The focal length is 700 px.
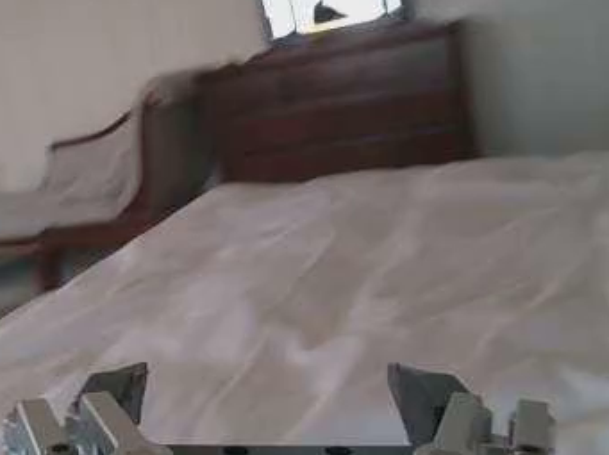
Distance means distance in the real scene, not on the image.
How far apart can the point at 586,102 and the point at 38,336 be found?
2920mm

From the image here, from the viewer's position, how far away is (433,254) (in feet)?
3.25

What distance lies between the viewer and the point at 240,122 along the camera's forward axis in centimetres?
316.3

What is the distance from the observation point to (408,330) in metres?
0.73

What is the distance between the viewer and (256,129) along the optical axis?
315.9 centimetres

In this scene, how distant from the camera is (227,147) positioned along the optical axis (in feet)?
10.55

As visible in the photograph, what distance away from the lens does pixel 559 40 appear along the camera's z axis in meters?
3.20

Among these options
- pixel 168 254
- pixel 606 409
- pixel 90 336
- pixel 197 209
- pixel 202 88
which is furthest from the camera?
pixel 202 88

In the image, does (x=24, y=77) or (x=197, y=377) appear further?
(x=24, y=77)

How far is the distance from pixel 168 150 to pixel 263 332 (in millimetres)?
2508

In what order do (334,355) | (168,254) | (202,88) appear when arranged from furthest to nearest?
(202,88) > (168,254) > (334,355)

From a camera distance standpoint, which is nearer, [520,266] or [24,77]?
[520,266]

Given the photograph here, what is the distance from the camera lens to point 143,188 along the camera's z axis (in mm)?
3086

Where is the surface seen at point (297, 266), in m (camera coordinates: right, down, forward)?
(-0.013, 0.056, 1.006)

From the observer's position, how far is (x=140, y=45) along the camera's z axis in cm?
367.7

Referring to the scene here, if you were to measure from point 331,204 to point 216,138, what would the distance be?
6.491 feet

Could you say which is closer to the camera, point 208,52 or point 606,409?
point 606,409

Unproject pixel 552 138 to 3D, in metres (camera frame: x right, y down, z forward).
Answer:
(1.132, -0.413, 3.331)

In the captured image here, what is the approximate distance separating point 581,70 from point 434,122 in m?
0.78

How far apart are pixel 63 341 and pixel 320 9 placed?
2.78 metres

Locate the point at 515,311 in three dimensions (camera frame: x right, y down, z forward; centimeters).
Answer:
(21.8, 8.8, 75.6)

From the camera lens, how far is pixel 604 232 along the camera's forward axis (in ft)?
3.25

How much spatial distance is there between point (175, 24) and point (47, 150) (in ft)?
3.68
